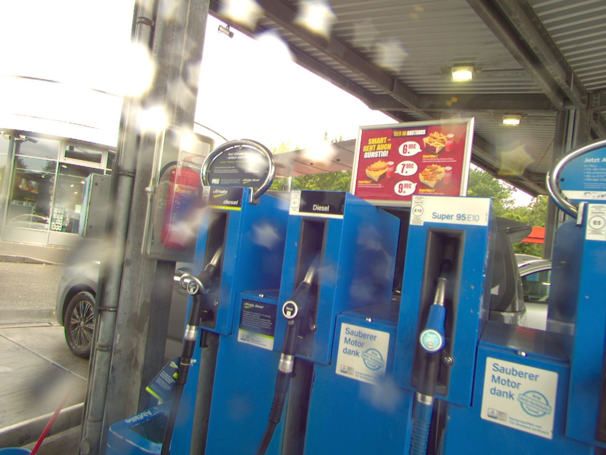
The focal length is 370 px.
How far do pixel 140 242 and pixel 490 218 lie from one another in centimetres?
165

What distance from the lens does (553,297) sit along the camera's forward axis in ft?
4.55

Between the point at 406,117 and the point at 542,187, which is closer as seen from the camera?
the point at 406,117

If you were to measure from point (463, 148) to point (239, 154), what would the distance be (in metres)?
0.80

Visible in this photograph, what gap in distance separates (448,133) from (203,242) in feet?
4.15

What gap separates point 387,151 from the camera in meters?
1.36

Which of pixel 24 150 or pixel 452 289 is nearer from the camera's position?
pixel 452 289

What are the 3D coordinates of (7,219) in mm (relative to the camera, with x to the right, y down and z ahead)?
(-10264, -270, 12675)

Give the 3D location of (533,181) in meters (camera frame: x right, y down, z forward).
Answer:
(8.60, -1.67, 14.29)

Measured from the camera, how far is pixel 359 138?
4.29 ft

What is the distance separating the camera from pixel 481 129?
124 centimetres

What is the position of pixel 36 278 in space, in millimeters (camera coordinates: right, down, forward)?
(-5578, 1027, 7656)

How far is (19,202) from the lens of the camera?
13318mm

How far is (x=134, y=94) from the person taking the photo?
2003 millimetres

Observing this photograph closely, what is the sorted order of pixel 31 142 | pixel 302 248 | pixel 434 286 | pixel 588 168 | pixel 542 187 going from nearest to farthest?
pixel 302 248 → pixel 434 286 → pixel 588 168 → pixel 31 142 → pixel 542 187

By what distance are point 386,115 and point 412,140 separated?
12cm

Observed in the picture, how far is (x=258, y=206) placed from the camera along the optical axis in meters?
1.35

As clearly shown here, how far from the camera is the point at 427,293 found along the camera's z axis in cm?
231

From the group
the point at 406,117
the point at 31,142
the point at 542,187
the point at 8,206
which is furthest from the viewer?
the point at 542,187

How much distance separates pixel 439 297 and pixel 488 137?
1.21 m

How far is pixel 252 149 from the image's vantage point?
137 centimetres

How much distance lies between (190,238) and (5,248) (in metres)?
11.7

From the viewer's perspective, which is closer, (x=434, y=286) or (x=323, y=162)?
(x=434, y=286)
